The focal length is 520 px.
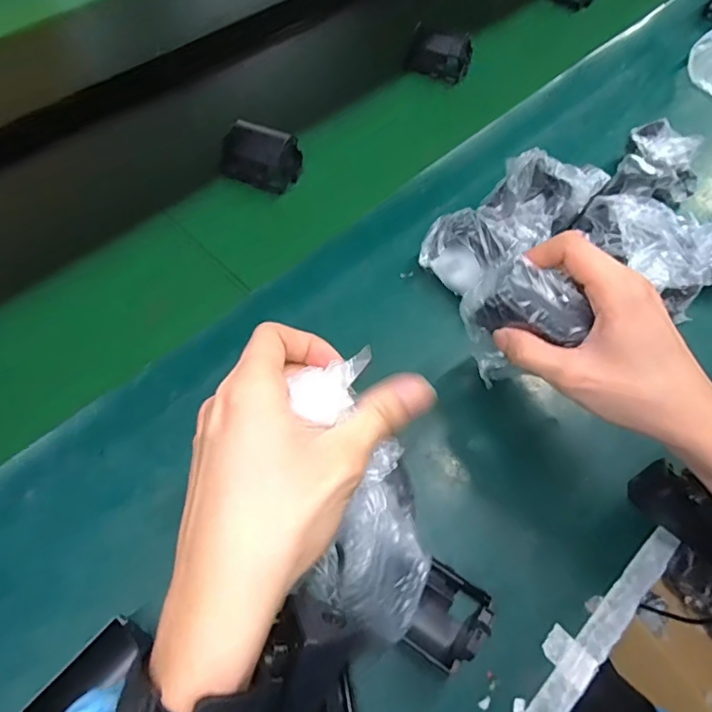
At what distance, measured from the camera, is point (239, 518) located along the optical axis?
20.5 centimetres

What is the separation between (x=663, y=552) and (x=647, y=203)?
26.6cm

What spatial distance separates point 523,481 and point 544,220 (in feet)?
0.71

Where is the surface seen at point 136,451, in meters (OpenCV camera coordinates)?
(-0.155, 0.067, 0.370)

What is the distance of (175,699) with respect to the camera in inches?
7.18

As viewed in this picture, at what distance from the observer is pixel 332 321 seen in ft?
1.45

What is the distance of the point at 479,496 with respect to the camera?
375 millimetres

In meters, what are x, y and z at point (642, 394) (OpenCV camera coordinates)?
(0.155, 0.021, 0.284)

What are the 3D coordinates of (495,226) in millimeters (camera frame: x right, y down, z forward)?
(120, -111, 451)

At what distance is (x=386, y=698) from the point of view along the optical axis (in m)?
0.31

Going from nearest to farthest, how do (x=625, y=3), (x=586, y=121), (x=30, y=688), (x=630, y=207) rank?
(x=30, y=688), (x=630, y=207), (x=586, y=121), (x=625, y=3)

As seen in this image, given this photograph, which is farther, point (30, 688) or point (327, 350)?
point (30, 688)

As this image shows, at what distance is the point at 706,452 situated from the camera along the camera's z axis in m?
0.28

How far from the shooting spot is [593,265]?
0.979ft

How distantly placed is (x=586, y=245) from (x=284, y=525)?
0.23 m

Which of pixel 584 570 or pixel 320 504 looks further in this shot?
pixel 584 570

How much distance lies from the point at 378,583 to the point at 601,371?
16.4 cm

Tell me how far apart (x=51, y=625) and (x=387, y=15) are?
1.61 m

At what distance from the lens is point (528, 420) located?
40.6 cm

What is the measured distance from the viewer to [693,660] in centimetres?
84.0

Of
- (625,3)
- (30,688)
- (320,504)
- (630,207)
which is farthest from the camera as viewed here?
(625,3)

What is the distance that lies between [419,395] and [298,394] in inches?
2.44

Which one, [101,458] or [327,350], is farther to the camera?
[101,458]
